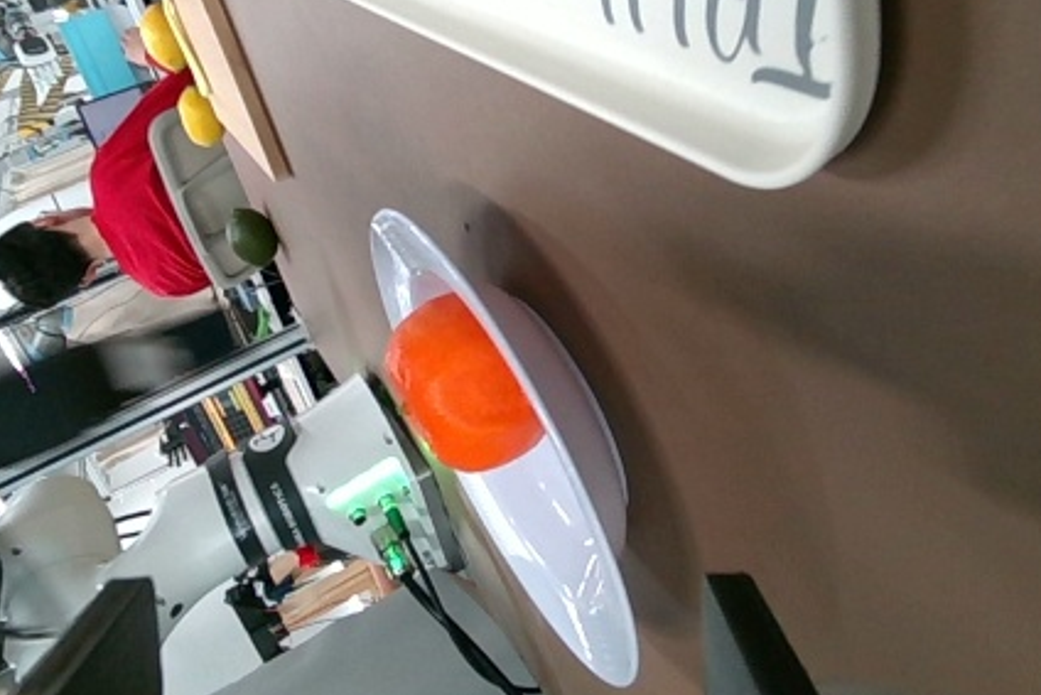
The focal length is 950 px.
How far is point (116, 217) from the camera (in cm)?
203.7
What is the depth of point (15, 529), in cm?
84.7
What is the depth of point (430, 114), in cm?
40.6
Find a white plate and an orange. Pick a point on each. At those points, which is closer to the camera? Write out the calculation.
White plate: at (551, 509), depth ≈ 44.5 cm
Orange: at (470, 406), depth ≈ 35.3 cm
Compare the depths: 35.3 < 44.5
Answer: orange
